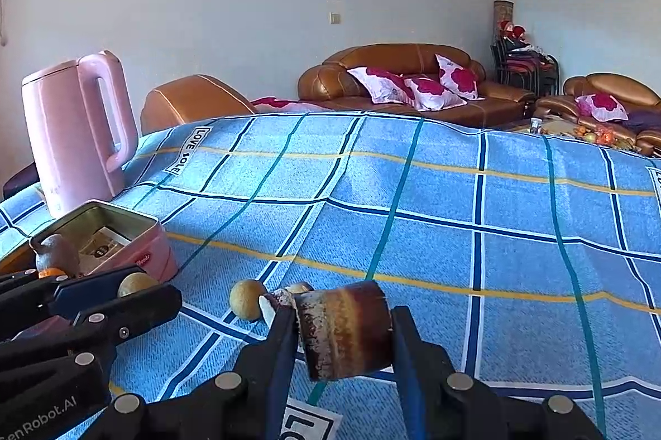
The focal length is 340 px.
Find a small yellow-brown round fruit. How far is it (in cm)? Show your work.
Pixel: (244, 294)
Edge pixels: (242, 319), (250, 279)
Apparent size = sqrt((250 - 242)**2 + (319 - 279)**2) = 41 px
Real size ~ 2.6 cm
Distance from the camera = focal length * real size / apparent size = 340 * 2.6 / 41 = 21.6 cm
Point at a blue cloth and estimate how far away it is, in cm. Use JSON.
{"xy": [526, 251], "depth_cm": 25.3}
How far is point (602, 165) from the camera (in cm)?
29.4
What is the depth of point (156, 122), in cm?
127.2
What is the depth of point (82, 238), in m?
0.30
